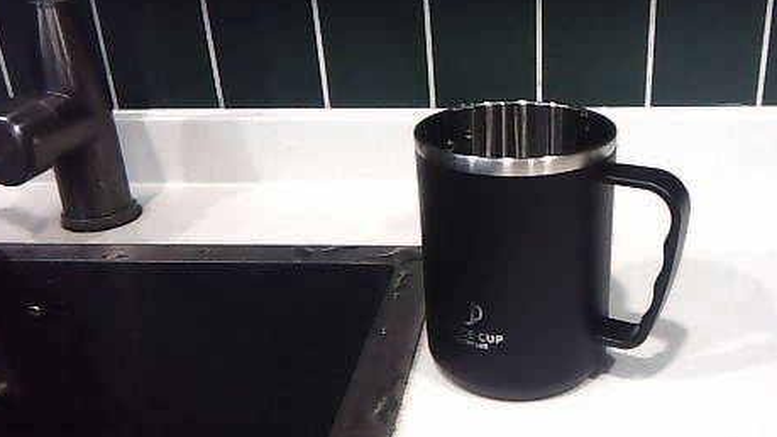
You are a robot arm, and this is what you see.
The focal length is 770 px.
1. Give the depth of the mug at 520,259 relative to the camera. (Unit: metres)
0.297 m.
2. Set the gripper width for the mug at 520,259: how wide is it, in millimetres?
107 mm.
